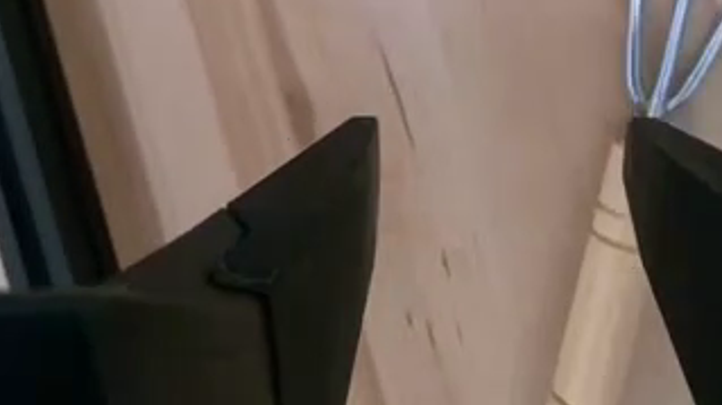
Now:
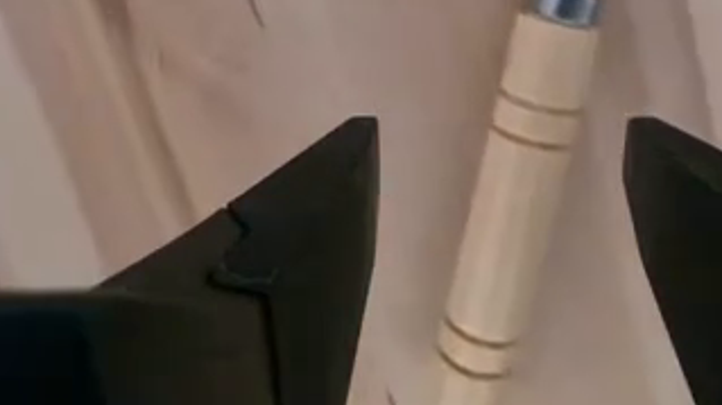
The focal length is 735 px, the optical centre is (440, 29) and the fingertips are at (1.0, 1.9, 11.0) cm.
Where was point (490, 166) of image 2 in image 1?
[589, 266]
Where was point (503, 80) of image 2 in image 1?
[600, 195]
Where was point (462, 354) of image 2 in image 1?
out of view
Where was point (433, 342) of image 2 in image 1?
out of view
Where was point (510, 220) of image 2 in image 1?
[605, 311]
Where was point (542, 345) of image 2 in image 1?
out of view
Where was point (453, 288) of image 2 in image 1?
[558, 368]
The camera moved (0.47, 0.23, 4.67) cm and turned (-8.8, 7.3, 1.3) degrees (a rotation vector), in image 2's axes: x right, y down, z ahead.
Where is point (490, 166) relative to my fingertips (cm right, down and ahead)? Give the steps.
Same point in image 1: (589, 266)
Lens distortion: small
With the camera's turn undone = (589, 266) rotated by (8.8, -7.3, -1.3) degrees = (494, 141)
Shift in y = 141 - 166 = -25 px
Pixels from centre = 141 - 29 = 112 px
Depth = (focal length · move down - pixels from centre · move ahead) / shift = (735 · 0.23 - 112 · 4.67) / (-25) = (169.05 - 523.04) / (-25) = -353.99 / (-25) = 14.2 cm
Right of the camera = (x - centre x) · depth / focal length = (490 - 440) · 14.2 / 735 = 1.0 cm
Down from the camera = (y - centre y) · depth / focal length = (166 - 29) · 14.2 / 735 = 2.6 cm
From the fingertips = (right, down, depth) - fingertips = (1.0, 2.6, 14.2) - (1.0, 1.9, 11.0) = (0.0, 0.7, 3.2) cm
Between the fingers? no
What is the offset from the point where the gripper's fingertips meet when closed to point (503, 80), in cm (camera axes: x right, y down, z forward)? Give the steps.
Same point in image 1: (600, 195)
Lens distortion: small
With the camera's turn undone = (600, 195) rotated by (8.8, -7.3, -1.3) degrees = (504, 75)
Shift in y = 75 - 80 = -5 px, too small to triangulate
Estimated depth ≈ 14.7 cm
Right of the camera = (x - centre x) · depth / focal length = (503 - 440) · 14.7 / 735 = 1.3 cm
Down from the camera = (y - centre y) · depth / focal length = (80 - 29) · 14.7 / 735 = 1.0 cm
From the fingertips = (right, down, depth) - fingertips = (1.3, 1.0, 14.7) - (1.0, 1.9, 11.0) = (0.3, -0.9, 3.7) cm
Between the fingers? no
